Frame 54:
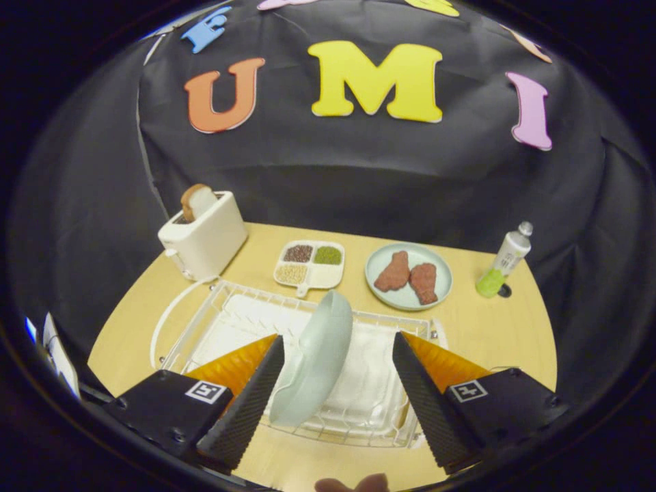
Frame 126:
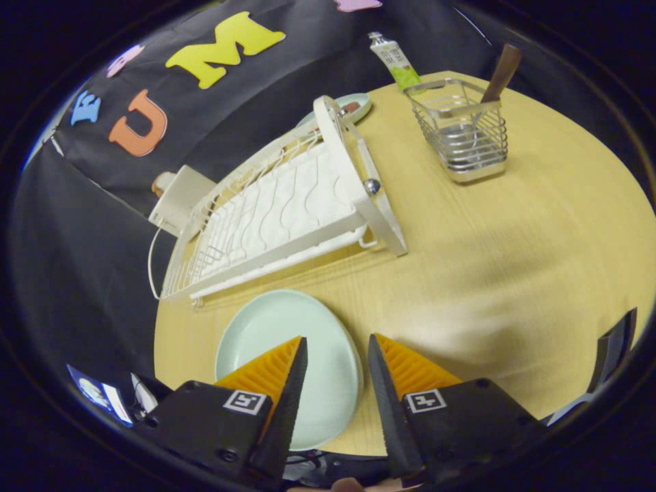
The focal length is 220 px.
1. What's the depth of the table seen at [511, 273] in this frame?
I'd estimate 5.1in.
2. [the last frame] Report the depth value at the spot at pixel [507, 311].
About 4.7in from the camera.
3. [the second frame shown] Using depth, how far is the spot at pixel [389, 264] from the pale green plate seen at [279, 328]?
roughly 5.5in
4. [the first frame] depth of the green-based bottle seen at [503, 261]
About 13.6in from the camera.
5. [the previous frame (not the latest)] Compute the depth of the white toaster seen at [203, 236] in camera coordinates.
Somewhere near 17.2in.
